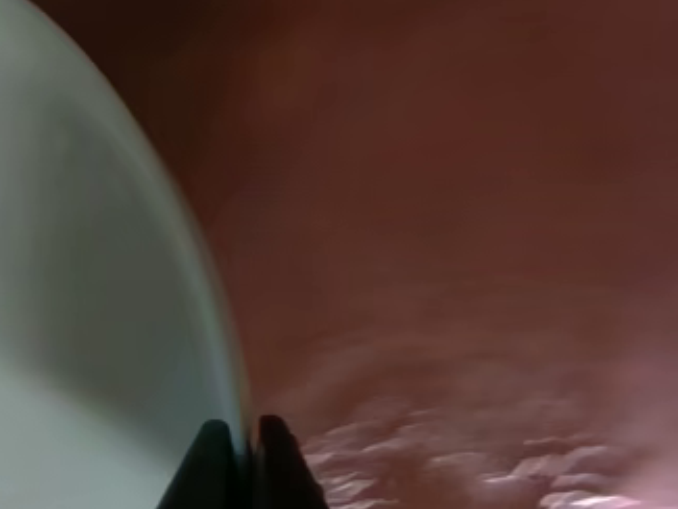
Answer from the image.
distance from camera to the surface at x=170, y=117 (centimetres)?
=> 23.9 centimetres.
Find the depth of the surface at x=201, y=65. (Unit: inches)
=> 9.3 inches.
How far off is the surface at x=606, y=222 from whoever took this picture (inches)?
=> 9.0 inches.
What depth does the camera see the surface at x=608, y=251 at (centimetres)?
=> 23.1 centimetres.
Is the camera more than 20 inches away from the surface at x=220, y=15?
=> No.
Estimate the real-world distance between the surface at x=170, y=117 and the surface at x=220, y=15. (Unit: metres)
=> 0.040 metres.
